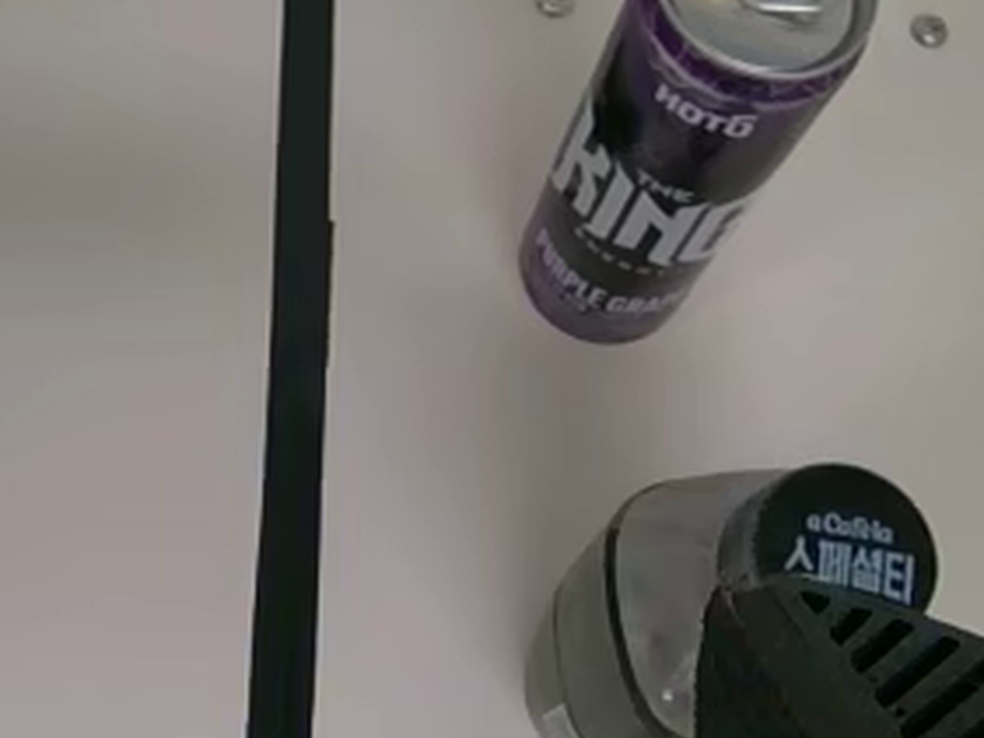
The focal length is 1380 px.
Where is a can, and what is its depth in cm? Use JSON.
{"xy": [751, 8], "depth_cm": 32.2}
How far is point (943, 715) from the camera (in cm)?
9.4
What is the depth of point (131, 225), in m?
0.46
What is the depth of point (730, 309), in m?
0.47
